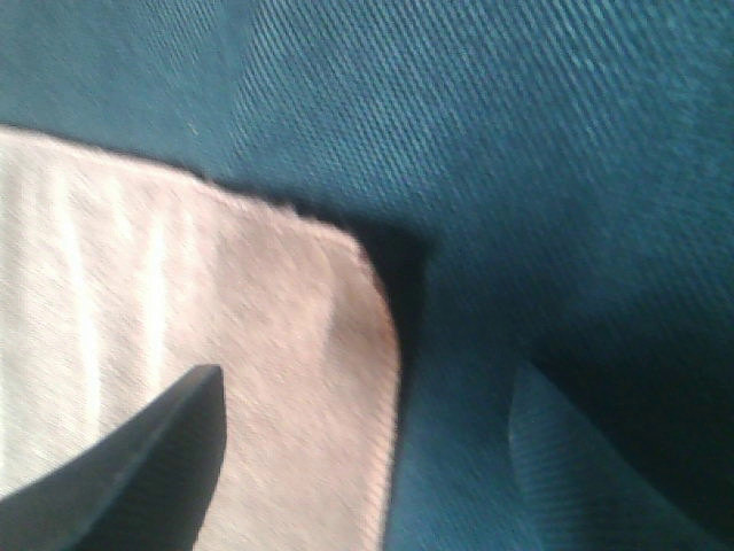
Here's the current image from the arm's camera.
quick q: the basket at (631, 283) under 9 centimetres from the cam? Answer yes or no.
I can't spot any basket.
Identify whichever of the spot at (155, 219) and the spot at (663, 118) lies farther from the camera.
The spot at (155, 219).
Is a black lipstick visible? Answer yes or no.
No
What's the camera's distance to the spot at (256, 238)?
It's 14 centimetres away.
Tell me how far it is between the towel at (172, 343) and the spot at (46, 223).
~6 centimetres
